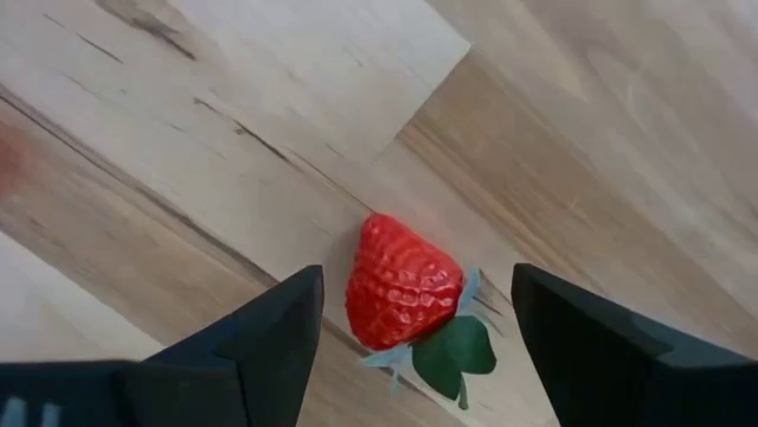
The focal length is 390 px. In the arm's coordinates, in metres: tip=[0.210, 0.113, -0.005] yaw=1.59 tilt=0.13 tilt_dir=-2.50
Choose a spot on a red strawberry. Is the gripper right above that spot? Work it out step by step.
Red strawberry: pixel (406, 278)
Where the gripper would land: (422, 281)
Offset right in the image ~ -0.005 m
Offset up in the image ~ 0.008 m
Image right, in the arm's axes = (cos(yaw), sin(yaw)) = (cos(1.59), sin(1.59)) = (-0.019, 1.000)
Image up, in the arm's axes = (-sin(yaw), cos(yaw)) = (-1.000, -0.019)
Move = offset right * image right + offset up * image up = -0.005 * (-0.019, 1.000) + 0.008 * (-1.000, -0.019) = (-0.008, -0.005) m
Goal = tip + move = (0.210, 0.113) + (-0.008, -0.005) = (0.202, 0.108) m
Distance to move = sqrt((-0.008)**2 + (-0.005)**2) = 0.009 m
Lined up (within 0.02 m)? 0.009 < 0.02, so yes
